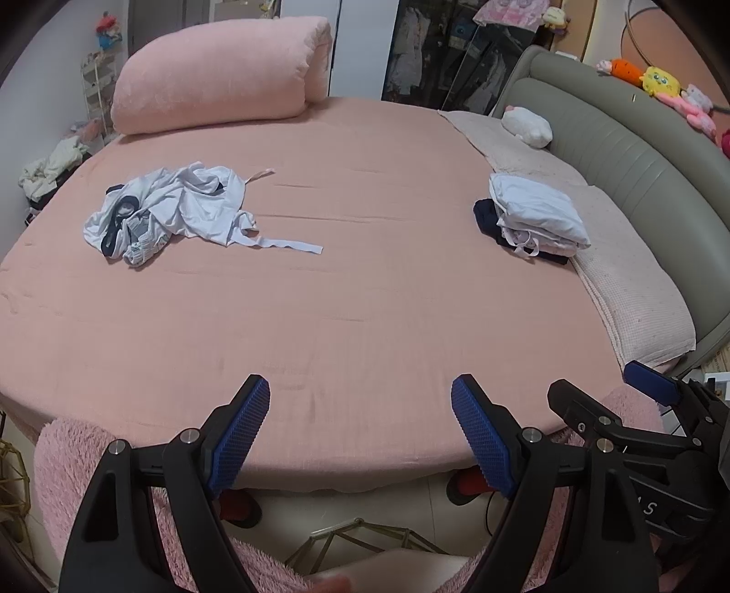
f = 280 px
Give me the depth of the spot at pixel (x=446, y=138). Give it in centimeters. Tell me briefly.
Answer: Maybe 78.5 cm.
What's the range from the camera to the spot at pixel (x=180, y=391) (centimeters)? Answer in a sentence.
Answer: I'd estimate 23.0 cm.
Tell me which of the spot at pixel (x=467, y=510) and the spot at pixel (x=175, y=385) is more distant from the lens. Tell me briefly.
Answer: the spot at pixel (x=467, y=510)
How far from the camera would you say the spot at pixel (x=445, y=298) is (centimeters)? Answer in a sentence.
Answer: Its depth is about 35.2 cm.
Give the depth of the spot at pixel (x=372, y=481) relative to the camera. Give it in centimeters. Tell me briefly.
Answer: 23.9 cm or so.
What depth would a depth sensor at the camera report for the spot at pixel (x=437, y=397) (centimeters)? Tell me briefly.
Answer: Looks like 26.9 cm.
